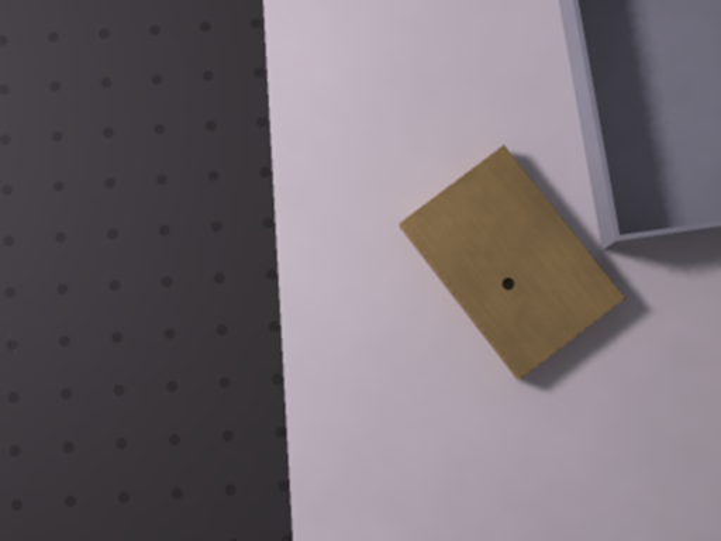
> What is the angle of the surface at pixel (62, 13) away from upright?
90°
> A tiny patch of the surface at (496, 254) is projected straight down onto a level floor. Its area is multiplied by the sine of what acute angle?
90°
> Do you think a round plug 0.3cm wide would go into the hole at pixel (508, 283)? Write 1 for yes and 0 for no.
1
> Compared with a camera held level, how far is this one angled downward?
83°
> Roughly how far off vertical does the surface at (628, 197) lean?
90°
